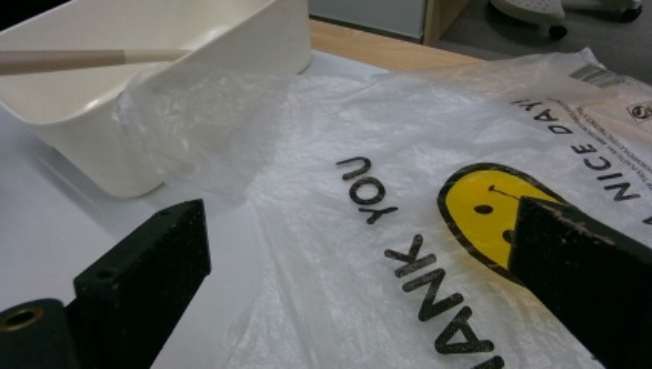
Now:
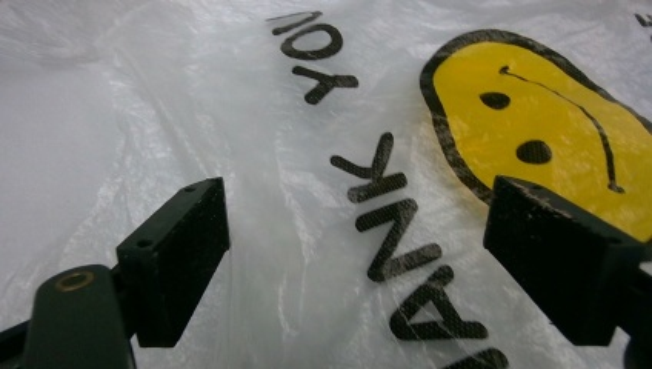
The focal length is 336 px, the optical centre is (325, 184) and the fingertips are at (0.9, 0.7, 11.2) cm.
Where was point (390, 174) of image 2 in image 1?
[423, 257]
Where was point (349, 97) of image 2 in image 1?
[392, 216]
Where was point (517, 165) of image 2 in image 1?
[505, 244]
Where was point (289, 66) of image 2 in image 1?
[356, 207]
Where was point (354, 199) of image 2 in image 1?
[400, 274]
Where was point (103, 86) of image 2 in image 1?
[252, 218]
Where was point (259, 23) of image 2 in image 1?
[331, 167]
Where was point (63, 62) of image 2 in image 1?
[232, 203]
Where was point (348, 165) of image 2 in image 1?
[395, 254]
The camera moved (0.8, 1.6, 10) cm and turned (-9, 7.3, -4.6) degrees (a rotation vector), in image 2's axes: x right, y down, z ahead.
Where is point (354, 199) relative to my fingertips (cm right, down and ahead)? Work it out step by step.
Match in image 1: (400, 274)
Lens distortion: small, but the parallax is too slight for a reliable depth
Estimated depth ≈ 12.4 cm
Right of the camera = (x − centre x) × depth / focal length = (354 − 325) × 12.4 / 336 = 1.1 cm
Down from the camera = (y − centre y) × depth / focal length = (199 − 184) × 12.4 / 336 = 0.6 cm
From the fingertips = (right, down, depth) − fingertips = (1.1, 0.6, 12.4) − (0.9, 0.7, 11.2) = (0.2, -0.1, 1.2) cm
Between the fingers? maybe
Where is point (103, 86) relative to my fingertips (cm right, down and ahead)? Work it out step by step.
Match in image 1: (252, 218)
Lens distortion: small
Without the rotation = (252, 218) rotated by (9, -7.3, 4.6) degrees = (205, 157)
Shift in x = 205 − 103 = 102 px
Pixels from centre = 205 − 325 = -120 px
Depth = (focal length × move right − pixels from centre × move ahead) / shift = (336 × 0.8 − (-120) × 10) / 102 = (268.8 − (-1200)) / 102 = 1468.8 / 102 = 14.4 cm
Right of the camera = (x − centre x) × depth / focal length = (103 − 325) × 14.4 / 336 = -9.5 cm
Down from the camera = (y − centre y) × depth / focal length = (86 − 184) × 14.4 / 336 = -4.2 cm
From the fingertips = (right, down, depth) − fingertips = (-9.5, -4.2, 14.4) − (0.9, 0.7, 11.2) = (-10.4, -4.9, 3.2) cm
Between the fingers? no
